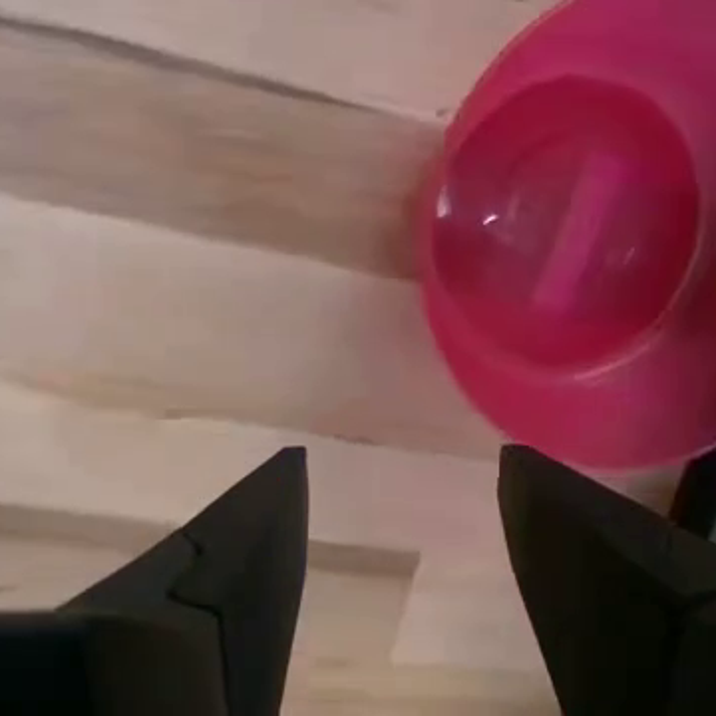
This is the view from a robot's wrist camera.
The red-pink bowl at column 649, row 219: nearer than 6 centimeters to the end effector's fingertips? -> No.
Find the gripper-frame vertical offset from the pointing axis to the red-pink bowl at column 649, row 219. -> Up: 2.7 centimeters.
